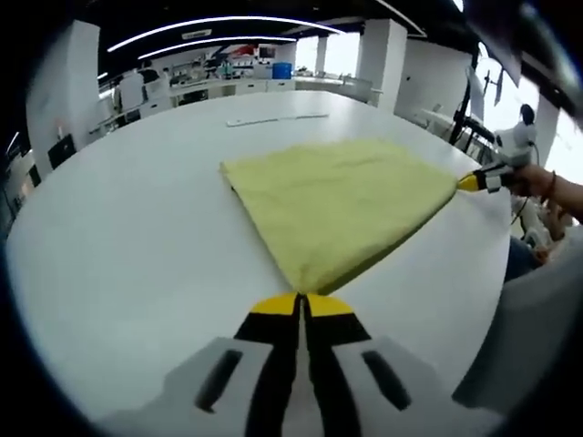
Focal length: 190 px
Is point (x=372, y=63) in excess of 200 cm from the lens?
Yes.

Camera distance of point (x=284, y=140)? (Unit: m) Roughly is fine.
0.35 m.

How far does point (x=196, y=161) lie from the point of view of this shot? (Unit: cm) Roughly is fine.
28 cm.

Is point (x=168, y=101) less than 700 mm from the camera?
No.

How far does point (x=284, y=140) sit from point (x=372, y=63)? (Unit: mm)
4532 mm.

